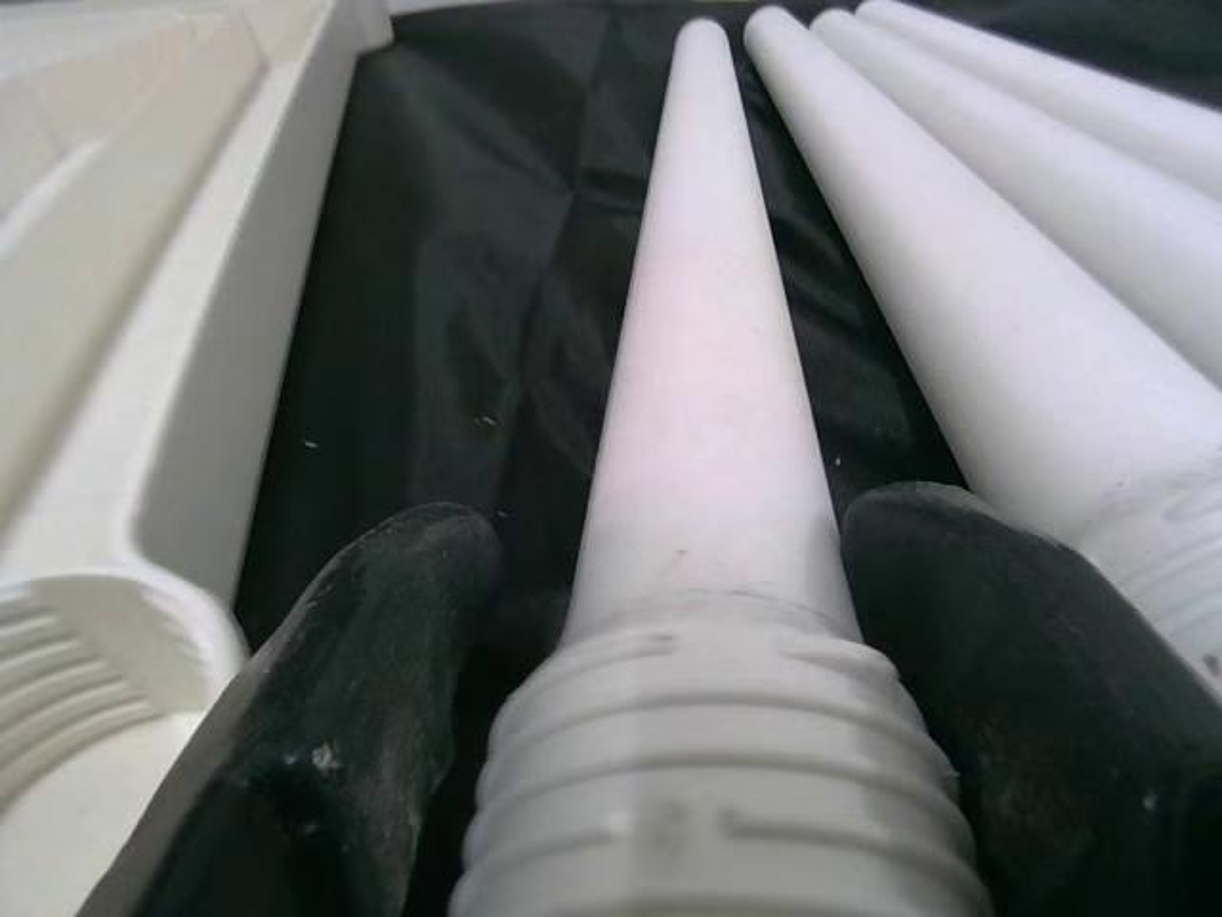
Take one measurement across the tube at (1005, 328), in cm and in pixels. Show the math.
Actual size ≈ 3.7 cm
Edge pixels: (934, 409), (1068, 258)
Size in the image = √((1068 - 934)² + (409 - 258)²) = 202 px
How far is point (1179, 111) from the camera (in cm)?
19.8
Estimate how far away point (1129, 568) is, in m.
0.084
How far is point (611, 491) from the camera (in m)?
0.107
